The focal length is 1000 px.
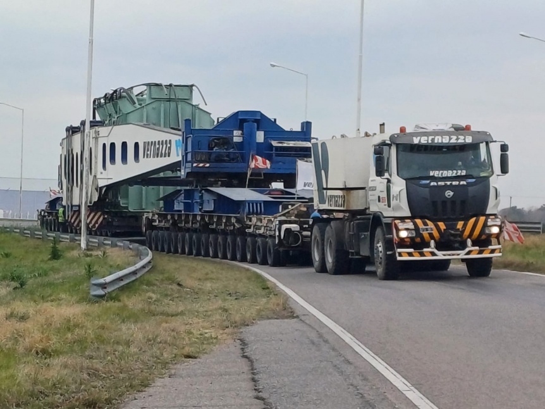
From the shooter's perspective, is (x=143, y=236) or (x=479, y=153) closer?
(x=479, y=153)

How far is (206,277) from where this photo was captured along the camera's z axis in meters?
22.6

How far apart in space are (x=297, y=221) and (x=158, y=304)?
12081 mm

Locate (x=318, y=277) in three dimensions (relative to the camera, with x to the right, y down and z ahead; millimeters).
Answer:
(1044, 1640, 22453)

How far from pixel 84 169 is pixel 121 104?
7938 millimetres

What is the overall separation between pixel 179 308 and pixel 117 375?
19.3ft

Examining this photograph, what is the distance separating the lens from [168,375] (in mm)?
9453

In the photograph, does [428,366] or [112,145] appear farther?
[112,145]

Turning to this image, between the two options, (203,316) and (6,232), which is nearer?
(203,316)

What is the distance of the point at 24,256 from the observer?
3481 centimetres

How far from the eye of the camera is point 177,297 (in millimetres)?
17297

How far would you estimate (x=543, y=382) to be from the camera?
341 inches

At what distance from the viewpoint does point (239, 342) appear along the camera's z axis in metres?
11.5

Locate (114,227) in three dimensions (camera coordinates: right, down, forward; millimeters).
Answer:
(-6711, 982, 42531)

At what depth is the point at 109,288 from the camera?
15.6 metres

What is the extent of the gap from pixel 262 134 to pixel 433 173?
1362 centimetres

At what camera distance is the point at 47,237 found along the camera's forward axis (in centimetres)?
4297

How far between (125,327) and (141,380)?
11.4ft

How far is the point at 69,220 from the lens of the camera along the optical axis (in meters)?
45.2

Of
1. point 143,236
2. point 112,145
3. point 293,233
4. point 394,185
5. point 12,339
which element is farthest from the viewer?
point 143,236

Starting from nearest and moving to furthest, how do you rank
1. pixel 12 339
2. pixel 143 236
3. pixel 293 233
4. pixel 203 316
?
pixel 12 339 < pixel 203 316 < pixel 293 233 < pixel 143 236

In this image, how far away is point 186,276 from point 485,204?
6.85m

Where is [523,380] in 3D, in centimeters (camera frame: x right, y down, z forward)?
(220, 154, 873)
